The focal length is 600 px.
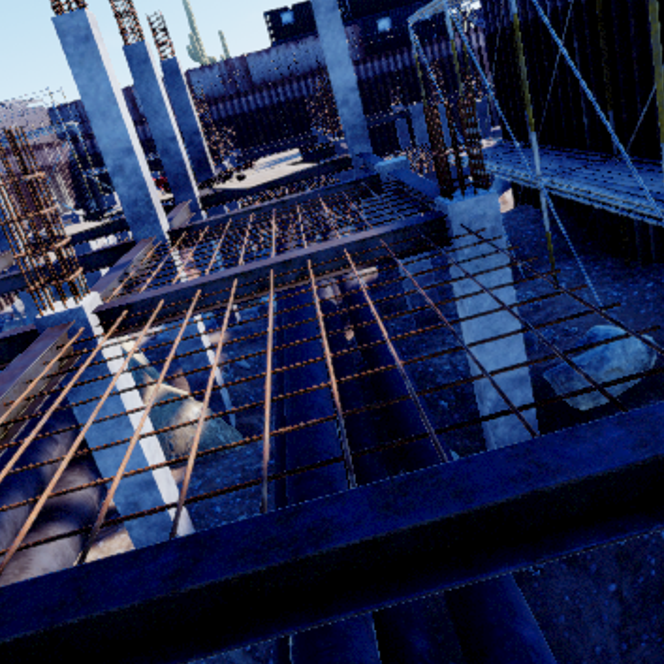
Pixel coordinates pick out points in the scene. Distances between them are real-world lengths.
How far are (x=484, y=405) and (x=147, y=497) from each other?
181 inches

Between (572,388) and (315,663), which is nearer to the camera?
(315,663)

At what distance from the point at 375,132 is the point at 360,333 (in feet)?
102

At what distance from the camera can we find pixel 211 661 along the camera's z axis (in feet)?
23.3

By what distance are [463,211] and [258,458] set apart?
19.3 feet

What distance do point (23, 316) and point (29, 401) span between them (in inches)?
692

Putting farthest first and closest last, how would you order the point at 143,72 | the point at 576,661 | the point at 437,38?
the point at 437,38, the point at 143,72, the point at 576,661

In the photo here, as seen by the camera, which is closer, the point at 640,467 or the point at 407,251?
the point at 640,467

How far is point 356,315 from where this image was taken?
1269 centimetres

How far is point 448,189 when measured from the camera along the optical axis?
692cm

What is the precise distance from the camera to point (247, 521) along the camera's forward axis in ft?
9.05

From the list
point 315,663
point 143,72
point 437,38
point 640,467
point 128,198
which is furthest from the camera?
point 437,38

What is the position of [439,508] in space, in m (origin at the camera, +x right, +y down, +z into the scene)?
(0.44, 0.71, 2.51)

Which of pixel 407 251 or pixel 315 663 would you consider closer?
pixel 315 663

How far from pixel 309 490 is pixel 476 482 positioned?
392cm

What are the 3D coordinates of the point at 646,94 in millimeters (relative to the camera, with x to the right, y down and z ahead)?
(5358, -4061, 10008)

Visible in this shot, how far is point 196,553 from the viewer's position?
2.65 meters

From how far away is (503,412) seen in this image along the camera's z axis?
129 inches

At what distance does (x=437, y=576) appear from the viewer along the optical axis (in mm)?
2663

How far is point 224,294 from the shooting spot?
7.38 m

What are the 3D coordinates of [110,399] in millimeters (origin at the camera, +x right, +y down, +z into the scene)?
(-2714, 805, 7443)

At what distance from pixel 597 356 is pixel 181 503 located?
638 centimetres

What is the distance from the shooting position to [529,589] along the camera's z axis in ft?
24.0
